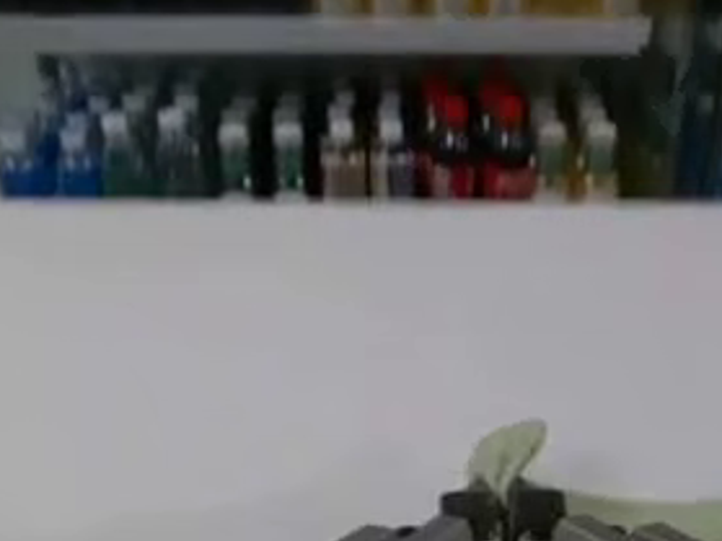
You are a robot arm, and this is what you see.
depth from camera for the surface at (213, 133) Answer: It's 1222 millimeters away.
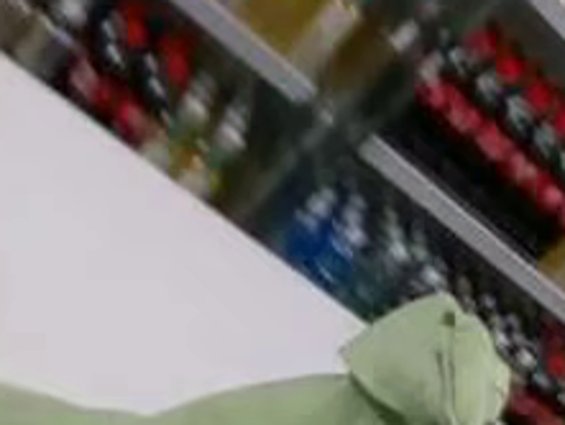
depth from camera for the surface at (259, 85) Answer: It's 1494 millimeters away.
